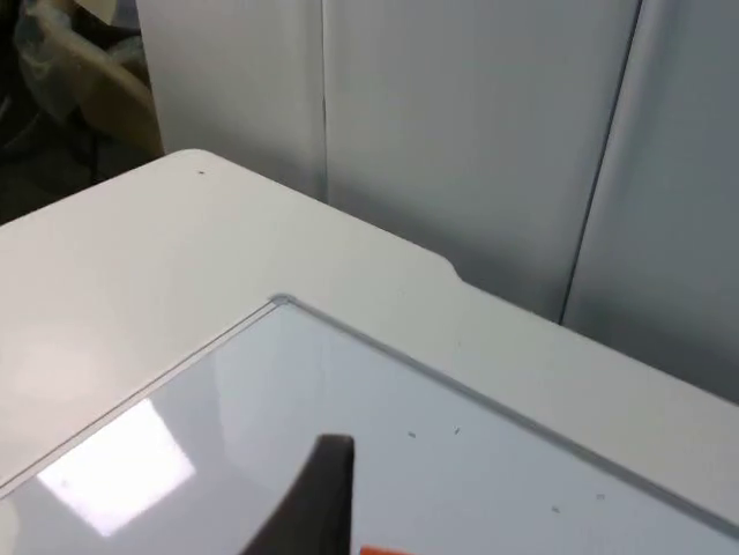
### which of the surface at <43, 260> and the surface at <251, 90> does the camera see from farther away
the surface at <251, 90>

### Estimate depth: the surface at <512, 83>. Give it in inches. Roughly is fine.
30 in

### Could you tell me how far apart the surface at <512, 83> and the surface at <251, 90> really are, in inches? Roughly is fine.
17 in

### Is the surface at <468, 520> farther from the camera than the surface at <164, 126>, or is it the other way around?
the surface at <164, 126>

